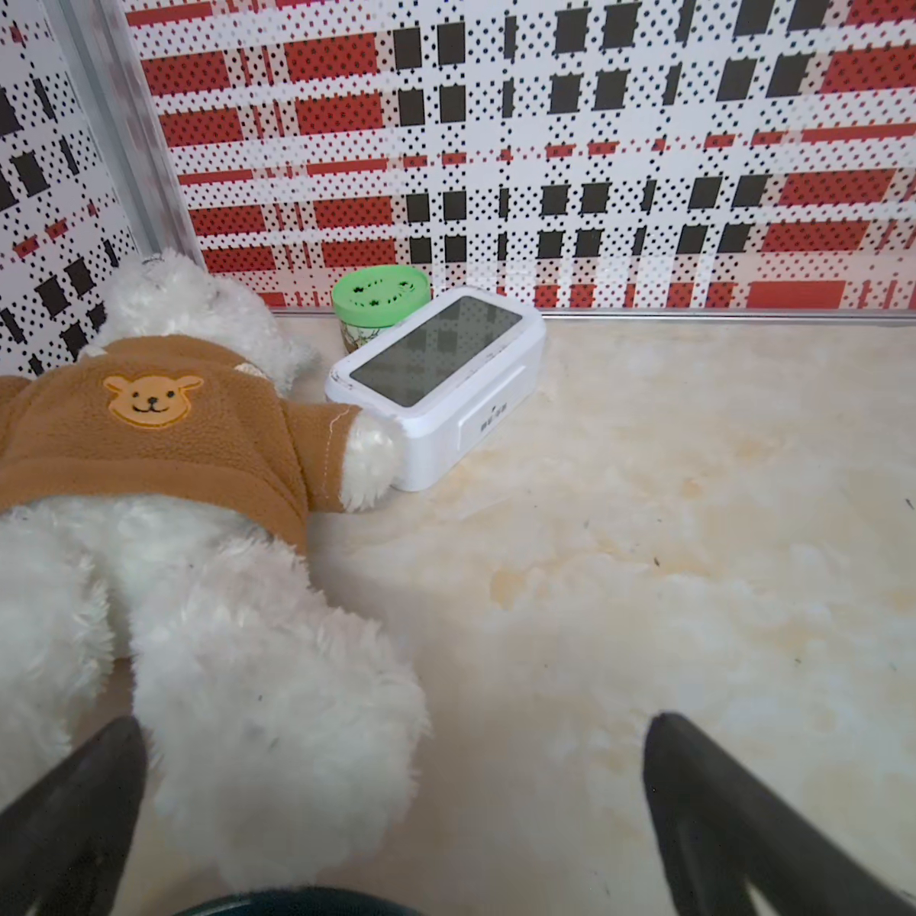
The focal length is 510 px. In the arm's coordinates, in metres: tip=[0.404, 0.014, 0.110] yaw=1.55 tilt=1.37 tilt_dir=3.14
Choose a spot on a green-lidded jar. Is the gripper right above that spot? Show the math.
Green-lidded jar: pixel (378, 298)
Spot straight below the gripper: (424, 908)
Gap right in the picture ≈ -0.011 m
Gap up in the picture ≈ 0.312 m
Picture right, in the arm's axes = (cos(yaw), sin(yaw)) = (cos(1.55), sin(1.55)) = (0.021, 1.000)
Picture up, in the arm's axes = (-sin(yaw), cos(yaw)) = (-1.000, 0.021)
Move = gap right × picture right + gap up × picture up = -0.011 × (0.021, 1.000) + 0.312 × (-1.000, 0.021) = (-0.312, -0.004) m
Goal = tip + move = (0.404, 0.014) + (-0.312, -0.004) = (0.092, 0.010) m
Distance to move = √((-0.312)² + (-0.004)²) = 0.312 m
Lined up (within 0.02 m)? 0.312 ≥ 0.02, so no
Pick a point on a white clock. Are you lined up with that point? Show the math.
White clock: pixel (439, 382)
Spot straight below the gripper: (424, 908)
Gap right in the picture ≈ 0.024 m
Gap up in the picture ≈ 0.207 m
Picture right, in the arm's axes = (cos(yaw), sin(yaw)) = (cos(1.55), sin(1.55)) = (0.021, 1.000)
Picture up, in the arm's axes = (-sin(yaw), cos(yaw)) = (-1.000, 0.021)
Move = gap right × picture right + gap up × picture up = 0.024 × (0.021, 1.000) + 0.207 × (-1.000, 0.021) = (-0.206, 0.028) m
Goal = tip + move = (0.404, 0.014) + (-0.206, 0.028) = (0.198, 0.042) m
Distance to move = √((-0.206)² + 0.028²) = 0.208 m
Lined up (within 0.02 m)? 0.208 ≥ 0.02, so no
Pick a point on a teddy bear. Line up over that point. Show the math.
Teddy bear: pixel (127, 492)
Spot straight below the gripper: (424, 908)
Gap right in the picture ≈ -0.101 m
Gap up in the picture ≈ 0.100 m
Picture right, in the arm's axes = (cos(yaw), sin(yaw)) = (cos(1.55), sin(1.55)) = (0.021, 1.000)
Picture up, in the arm's axes = (-sin(yaw), cos(yaw)) = (-1.000, 0.021)
Move = gap right × picture right + gap up × picture up = -0.101 × (0.021, 1.000) + 0.100 × (-1.000, 0.021) = (-0.102, -0.099) m
Goal = tip + move = (0.404, 0.014) + (-0.102, -0.099) = (0.302, -0.085) m
Distance to move = √((-0.102)² + (-0.099)²) = 0.142 m
Already lined up (within 0.02 m)? 0.142 ≥ 0.02, so no
